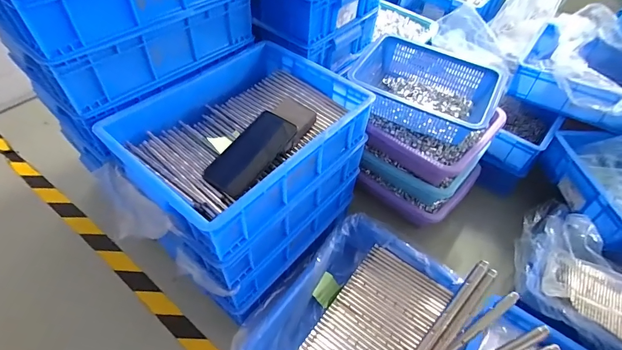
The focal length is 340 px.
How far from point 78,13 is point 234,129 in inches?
11.13

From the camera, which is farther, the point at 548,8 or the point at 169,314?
the point at 548,8

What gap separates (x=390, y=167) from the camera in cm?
90.6

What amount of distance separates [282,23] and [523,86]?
70.6 centimetres

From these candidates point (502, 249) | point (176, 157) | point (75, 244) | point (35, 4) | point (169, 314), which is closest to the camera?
point (35, 4)

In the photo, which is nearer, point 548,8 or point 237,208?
point 237,208

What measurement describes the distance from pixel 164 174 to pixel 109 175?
0.177 m

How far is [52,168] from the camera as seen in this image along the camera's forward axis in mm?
1058

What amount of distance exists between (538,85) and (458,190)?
37.6 centimetres

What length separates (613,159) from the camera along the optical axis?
883 millimetres

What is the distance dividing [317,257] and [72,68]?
0.565m

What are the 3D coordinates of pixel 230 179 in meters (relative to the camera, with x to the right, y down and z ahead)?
(-0.126, 0.007, 0.542)

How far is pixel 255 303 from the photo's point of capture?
0.738 metres

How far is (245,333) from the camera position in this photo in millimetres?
676

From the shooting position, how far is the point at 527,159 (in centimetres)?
92.7

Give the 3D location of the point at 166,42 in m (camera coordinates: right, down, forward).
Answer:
(-0.265, -0.244, 0.633)

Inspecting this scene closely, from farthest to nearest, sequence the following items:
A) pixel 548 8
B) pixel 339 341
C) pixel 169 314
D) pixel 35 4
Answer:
pixel 548 8 > pixel 169 314 > pixel 339 341 > pixel 35 4

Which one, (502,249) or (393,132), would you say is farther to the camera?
(502,249)

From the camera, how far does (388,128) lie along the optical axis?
814 mm

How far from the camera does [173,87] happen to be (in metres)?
0.670

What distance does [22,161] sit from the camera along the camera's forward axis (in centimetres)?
107.7

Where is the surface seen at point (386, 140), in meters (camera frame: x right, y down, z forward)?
(0.179, -0.081, 0.820)

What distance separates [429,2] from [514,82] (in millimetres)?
474
